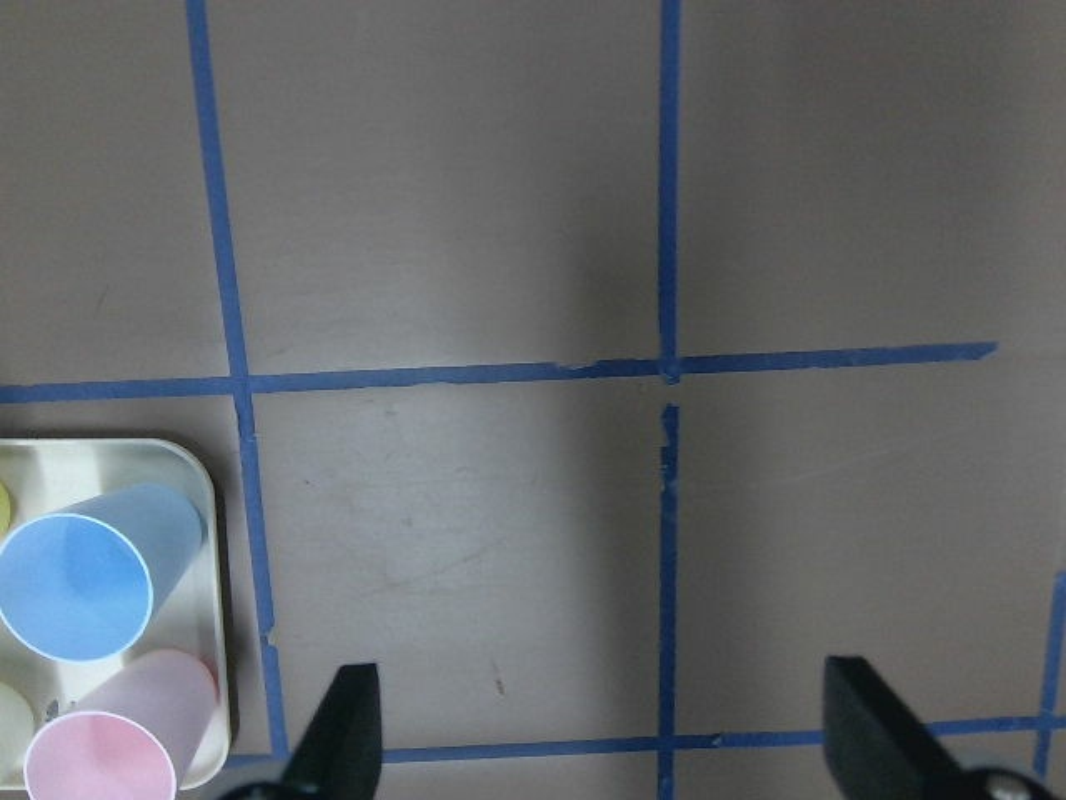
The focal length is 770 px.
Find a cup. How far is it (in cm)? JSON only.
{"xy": [90, 567], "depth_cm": 42.7}
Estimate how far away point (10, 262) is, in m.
0.420
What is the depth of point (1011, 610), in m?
0.475
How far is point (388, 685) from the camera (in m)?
0.477
